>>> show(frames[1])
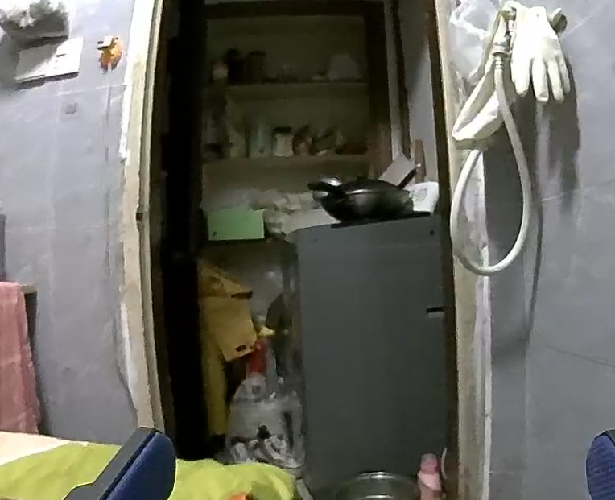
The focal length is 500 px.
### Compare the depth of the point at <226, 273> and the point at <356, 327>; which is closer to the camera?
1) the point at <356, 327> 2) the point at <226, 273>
1) the point at <356, 327>

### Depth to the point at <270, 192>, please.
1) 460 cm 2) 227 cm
2) 227 cm

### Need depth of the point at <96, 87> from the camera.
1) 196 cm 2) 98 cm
2) 98 cm

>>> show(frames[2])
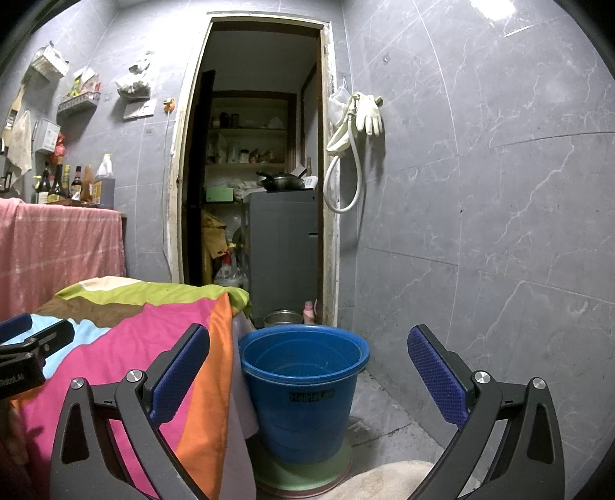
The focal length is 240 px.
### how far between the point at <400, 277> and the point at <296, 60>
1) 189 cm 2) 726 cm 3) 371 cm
1) 189 cm

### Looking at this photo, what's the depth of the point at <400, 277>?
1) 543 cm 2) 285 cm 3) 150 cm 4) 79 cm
4) 79 cm

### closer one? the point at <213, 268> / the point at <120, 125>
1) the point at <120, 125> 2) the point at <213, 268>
1) the point at <120, 125>

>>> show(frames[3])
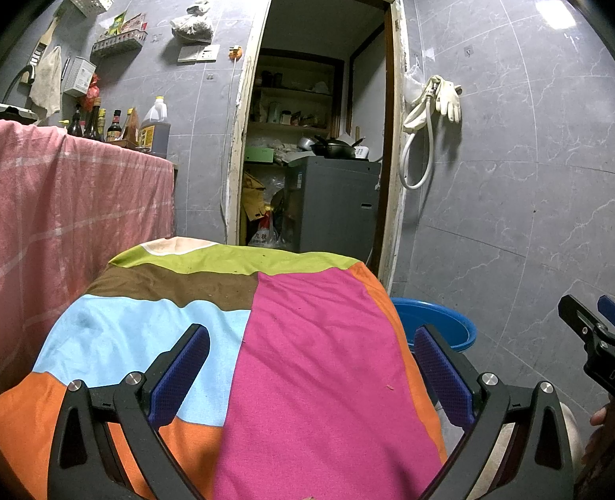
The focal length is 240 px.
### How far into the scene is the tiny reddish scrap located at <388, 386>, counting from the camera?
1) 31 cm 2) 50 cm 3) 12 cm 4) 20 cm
4) 20 cm

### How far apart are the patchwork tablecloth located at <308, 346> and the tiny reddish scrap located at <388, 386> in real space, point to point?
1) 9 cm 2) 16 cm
1) 9 cm

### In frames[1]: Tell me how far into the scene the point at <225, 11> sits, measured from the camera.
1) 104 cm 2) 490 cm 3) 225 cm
3) 225 cm

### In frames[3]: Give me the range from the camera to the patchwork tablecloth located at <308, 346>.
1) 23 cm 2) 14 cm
1) 23 cm

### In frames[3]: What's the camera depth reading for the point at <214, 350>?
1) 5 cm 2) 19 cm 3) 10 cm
2) 19 cm

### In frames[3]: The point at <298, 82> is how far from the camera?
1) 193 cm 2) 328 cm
1) 193 cm

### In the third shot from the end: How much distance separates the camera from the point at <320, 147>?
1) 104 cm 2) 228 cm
2) 228 cm

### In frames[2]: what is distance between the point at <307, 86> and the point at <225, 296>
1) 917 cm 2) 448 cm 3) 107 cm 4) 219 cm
4) 219 cm

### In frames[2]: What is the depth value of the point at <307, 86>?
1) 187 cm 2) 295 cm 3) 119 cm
1) 187 cm

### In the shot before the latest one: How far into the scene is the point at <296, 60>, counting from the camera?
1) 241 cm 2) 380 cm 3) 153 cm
3) 153 cm

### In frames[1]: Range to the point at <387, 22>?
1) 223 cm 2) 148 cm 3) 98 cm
1) 223 cm

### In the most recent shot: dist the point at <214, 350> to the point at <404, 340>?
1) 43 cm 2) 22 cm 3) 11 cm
2) 22 cm

